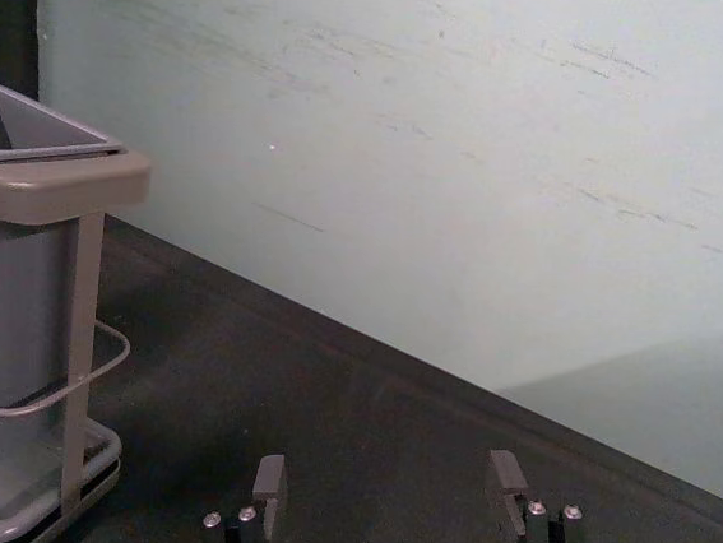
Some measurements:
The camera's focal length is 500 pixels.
[request] What's the depth of the surface at (348,74) in this frame? Use m.
[reply] Looks like 0.656 m.
[request] Depth ordering question: the surface at (381,520) in front of the surface at (580,381) relative to the camera?
[reply] Yes
[request] Distance of the surface at (570,357) from the lens? Use m.
[reply] Looks like 0.698 m.
[request] How far does the surface at (333,222) lie from the point of view of this shot? Use m.
[reply] 0.732 m or so.
